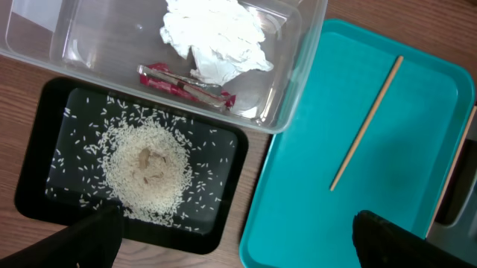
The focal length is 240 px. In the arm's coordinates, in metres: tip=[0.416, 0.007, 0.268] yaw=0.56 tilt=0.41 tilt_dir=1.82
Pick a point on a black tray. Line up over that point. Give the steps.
Black tray: at (47, 205)
Where the gripper would land: (214, 145)
Gap right in the image ≈ -0.237 m
Gap up in the image ≈ -0.086 m
Image right, in the arm's axes = (cos(yaw), sin(yaw)) = (cos(0.56), sin(0.56)) = (0.847, 0.531)
Image up, in the arm's axes = (-sin(yaw), cos(yaw)) = (-0.531, 0.847)
Move = gap right × image right + gap up × image up = -0.237 × (0.847, 0.531) + (-0.086) × (-0.531, 0.847) = (-0.155, -0.199) m
Target = tip + move = (0.416, 0.007) + (-0.155, -0.199) = (0.261, -0.192) m
Length of the move = √((-0.155)² + (-0.199)²) = 0.252 m
Lined up already (within 0.02 m)? 0.252 ≥ 0.02, so no
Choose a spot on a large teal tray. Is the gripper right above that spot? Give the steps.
Large teal tray: at (297, 234)
Where the gripper would land: (214, 145)
Gap right in the image ≈ 0.135 m
Gap up in the image ≈ -0.147 m
Image right, in the arm's axes = (cos(yaw), sin(yaw)) = (cos(0.56), sin(0.56)) = (0.847, 0.531)
Image up, in the arm's axes = (-sin(yaw), cos(yaw)) = (-0.531, 0.847)
Move = gap right × image right + gap up × image up = 0.135 × (0.847, 0.531) + (-0.147) × (-0.531, 0.847) = (0.192, -0.053) m
Target = tip + move = (0.416, 0.007) + (0.192, -0.053) = (0.608, -0.046) m
Length of the move = √(0.192² + (-0.053)²) = 0.199 m
Lined up (within 0.02 m)? 0.199 ≥ 0.02, so no
